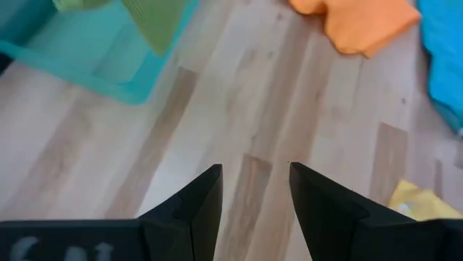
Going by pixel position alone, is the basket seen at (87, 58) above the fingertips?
yes
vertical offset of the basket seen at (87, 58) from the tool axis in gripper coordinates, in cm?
4.4 cm up
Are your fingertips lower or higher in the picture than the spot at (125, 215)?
higher
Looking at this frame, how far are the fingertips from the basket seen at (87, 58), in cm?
29.8 cm
